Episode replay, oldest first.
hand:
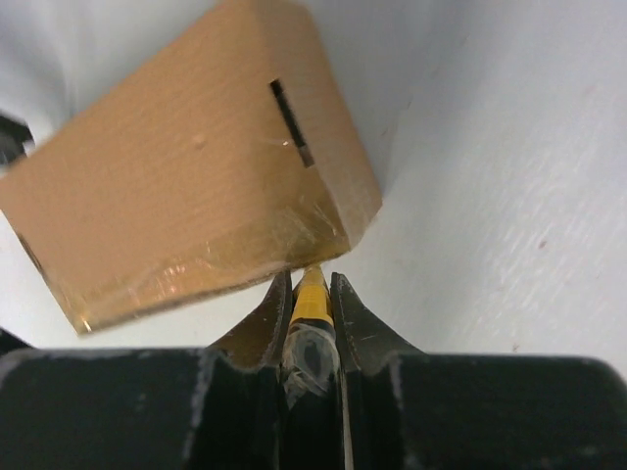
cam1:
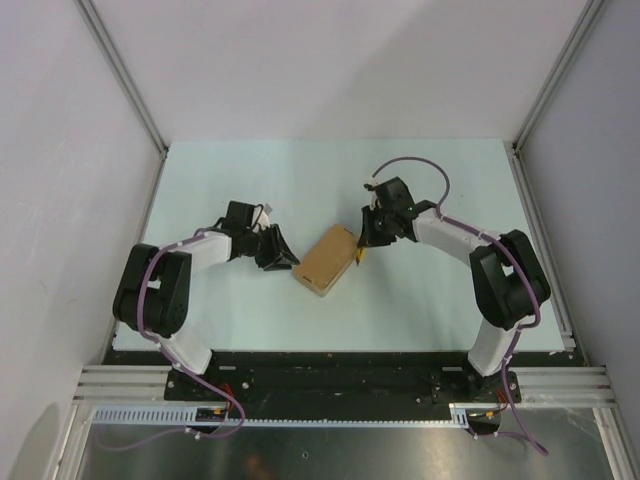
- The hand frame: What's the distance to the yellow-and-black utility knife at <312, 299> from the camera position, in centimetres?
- 10.9 centimetres.
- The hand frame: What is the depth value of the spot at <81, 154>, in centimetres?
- 16.7 centimetres.
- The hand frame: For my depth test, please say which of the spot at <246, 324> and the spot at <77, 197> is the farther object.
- The spot at <77, 197>.
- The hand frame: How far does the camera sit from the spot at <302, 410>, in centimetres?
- 7.4 centimetres.
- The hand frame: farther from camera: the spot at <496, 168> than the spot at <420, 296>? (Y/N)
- N.
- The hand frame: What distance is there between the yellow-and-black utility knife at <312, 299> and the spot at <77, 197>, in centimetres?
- 13.4 centimetres.
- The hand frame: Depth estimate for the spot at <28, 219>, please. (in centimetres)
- 19.5 centimetres.
